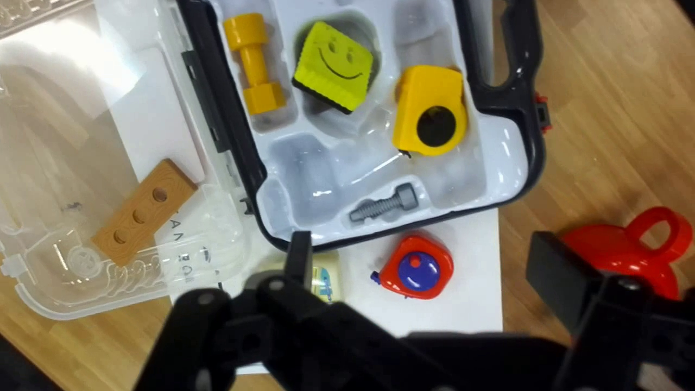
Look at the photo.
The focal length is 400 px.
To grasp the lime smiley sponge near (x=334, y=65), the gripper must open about 5.1 cm.
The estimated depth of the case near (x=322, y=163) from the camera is 33.2 cm.
